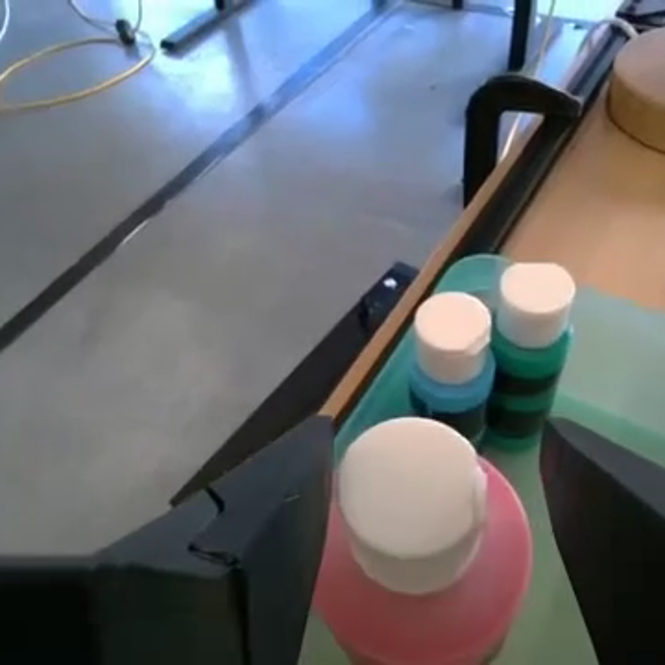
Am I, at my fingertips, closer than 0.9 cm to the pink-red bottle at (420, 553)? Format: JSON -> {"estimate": false}
